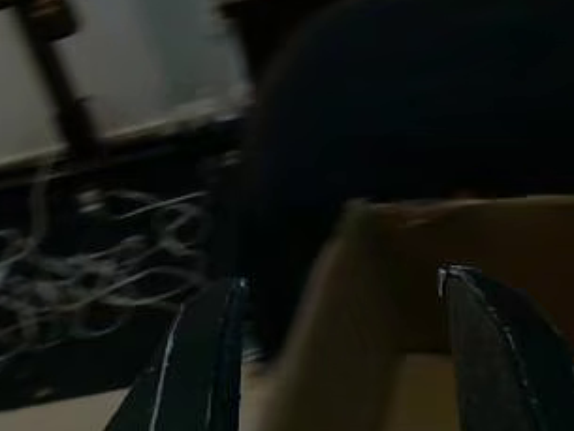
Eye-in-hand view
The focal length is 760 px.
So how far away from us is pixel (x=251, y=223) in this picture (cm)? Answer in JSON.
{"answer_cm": 66.8}
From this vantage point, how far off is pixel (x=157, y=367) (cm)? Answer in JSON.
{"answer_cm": 8.7}
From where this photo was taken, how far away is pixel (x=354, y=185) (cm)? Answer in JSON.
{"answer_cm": 63.9}
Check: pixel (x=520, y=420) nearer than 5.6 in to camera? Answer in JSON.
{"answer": true}
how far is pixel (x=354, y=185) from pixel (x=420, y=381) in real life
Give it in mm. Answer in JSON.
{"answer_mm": 184}
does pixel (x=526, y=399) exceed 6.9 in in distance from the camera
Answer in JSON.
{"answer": false}
